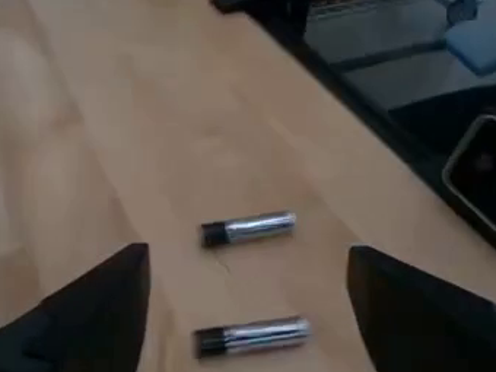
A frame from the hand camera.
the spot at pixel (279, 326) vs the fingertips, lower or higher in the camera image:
lower
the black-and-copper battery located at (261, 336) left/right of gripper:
right
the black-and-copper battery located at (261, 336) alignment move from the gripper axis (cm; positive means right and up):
1.1, -6.1
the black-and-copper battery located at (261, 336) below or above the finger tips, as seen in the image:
below
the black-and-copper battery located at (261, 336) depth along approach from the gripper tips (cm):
5.3
